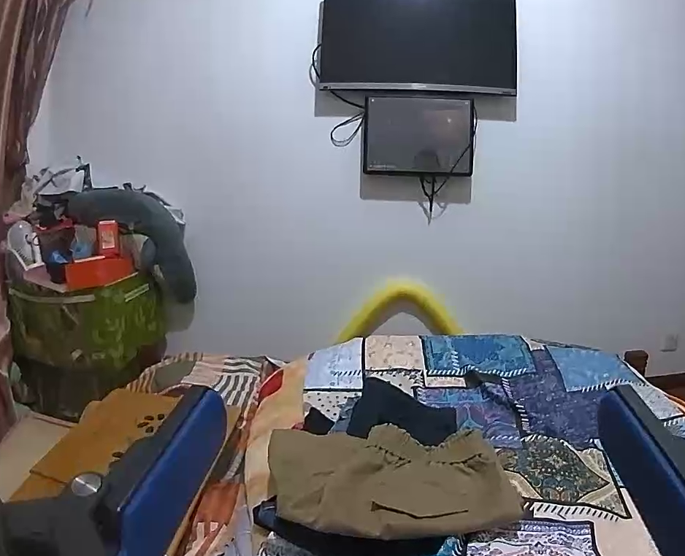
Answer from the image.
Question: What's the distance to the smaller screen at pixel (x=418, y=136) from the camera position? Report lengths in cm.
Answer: 153.0 cm

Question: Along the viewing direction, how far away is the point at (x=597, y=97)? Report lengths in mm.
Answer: 1474 mm

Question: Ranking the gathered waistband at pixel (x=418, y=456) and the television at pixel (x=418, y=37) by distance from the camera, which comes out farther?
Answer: the television

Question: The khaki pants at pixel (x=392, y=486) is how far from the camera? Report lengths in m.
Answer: 0.536 m

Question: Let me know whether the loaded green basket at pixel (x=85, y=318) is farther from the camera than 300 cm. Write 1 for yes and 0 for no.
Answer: 0

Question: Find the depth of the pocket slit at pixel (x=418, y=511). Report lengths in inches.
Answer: 19.2 in

